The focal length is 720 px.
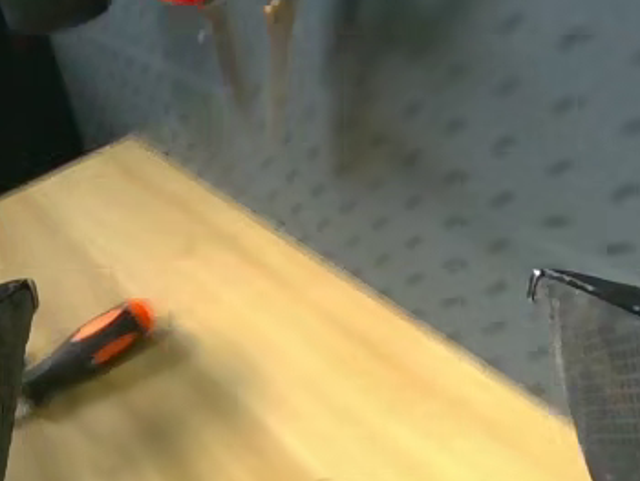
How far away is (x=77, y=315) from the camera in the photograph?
0.418 meters

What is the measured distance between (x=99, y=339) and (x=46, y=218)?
16.0cm

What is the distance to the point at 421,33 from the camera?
1.022 feet

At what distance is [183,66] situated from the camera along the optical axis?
1.666 ft

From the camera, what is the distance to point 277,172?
1.574 ft

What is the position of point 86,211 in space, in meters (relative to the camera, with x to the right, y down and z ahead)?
(-0.166, -0.021, 0.499)

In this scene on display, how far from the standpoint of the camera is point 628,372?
87 mm

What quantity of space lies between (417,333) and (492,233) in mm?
62

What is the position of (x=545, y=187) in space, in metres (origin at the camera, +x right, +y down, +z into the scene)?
(0.090, -0.021, 0.307)

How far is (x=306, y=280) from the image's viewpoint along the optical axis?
40.8 centimetres

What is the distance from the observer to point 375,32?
331 mm

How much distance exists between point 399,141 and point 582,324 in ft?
0.901

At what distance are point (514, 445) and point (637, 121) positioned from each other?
146 millimetres

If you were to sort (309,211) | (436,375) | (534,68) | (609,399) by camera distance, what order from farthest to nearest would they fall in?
(309,211) > (436,375) > (534,68) > (609,399)

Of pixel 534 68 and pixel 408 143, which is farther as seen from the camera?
pixel 408 143

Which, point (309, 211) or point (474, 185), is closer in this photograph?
point (474, 185)

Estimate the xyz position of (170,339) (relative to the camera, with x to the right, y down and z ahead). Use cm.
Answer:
(-8.2, 5.5, 39.3)

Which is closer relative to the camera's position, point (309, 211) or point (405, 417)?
point (405, 417)

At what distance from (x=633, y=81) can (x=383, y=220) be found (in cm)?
18.1

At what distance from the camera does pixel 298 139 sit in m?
0.440

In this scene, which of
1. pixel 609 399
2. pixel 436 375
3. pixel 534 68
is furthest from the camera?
pixel 436 375

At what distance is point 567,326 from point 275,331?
0.293 metres

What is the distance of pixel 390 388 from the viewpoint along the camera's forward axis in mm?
352
